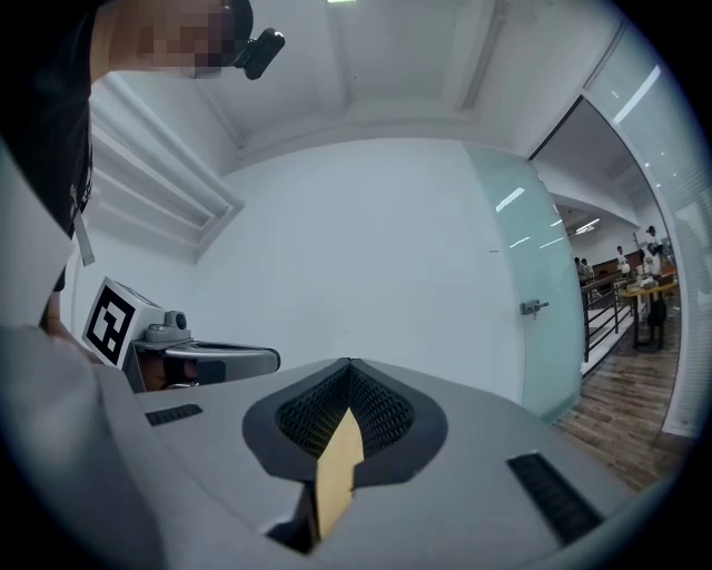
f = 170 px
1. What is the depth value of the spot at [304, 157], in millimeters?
1177 mm
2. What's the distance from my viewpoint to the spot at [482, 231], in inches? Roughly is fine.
38 in
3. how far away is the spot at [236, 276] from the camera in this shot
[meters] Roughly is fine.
1.04 m
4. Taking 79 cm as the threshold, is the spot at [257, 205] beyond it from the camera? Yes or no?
yes
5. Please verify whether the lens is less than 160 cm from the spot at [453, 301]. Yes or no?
yes
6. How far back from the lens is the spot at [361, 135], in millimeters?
1370 mm
